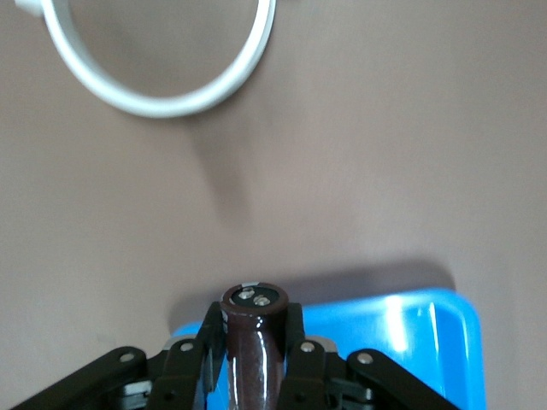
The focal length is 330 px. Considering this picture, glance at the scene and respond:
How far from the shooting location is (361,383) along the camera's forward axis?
0.10 m

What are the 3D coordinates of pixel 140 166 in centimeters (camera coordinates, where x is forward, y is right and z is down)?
(27.6, -11.3, -3.5)

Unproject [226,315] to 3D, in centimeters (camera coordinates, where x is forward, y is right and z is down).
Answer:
(13.7, -2.0, 4.4)

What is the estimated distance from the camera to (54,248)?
0.30 meters

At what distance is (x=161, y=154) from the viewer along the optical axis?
0.27 meters

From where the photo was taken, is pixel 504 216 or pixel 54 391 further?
pixel 504 216

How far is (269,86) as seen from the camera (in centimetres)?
25.1

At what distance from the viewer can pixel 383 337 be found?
0.30 meters

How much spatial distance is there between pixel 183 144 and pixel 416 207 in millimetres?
195

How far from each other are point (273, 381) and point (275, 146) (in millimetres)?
174

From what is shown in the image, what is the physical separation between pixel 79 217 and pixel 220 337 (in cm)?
22.0

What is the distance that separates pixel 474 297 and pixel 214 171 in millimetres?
246

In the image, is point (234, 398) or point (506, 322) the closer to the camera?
point (234, 398)

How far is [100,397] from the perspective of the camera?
0.10 meters

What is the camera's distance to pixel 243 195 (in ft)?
0.90

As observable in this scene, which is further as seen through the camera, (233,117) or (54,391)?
(233,117)

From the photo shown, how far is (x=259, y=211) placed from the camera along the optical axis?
27.8 centimetres

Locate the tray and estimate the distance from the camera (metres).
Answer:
[410,320], 0.291 metres
